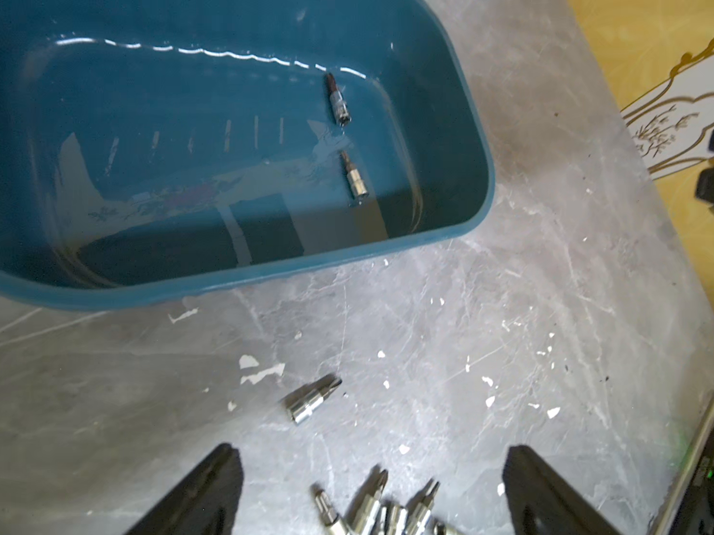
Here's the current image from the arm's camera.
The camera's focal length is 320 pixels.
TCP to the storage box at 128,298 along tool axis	27 mm
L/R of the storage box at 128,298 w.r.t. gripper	Left
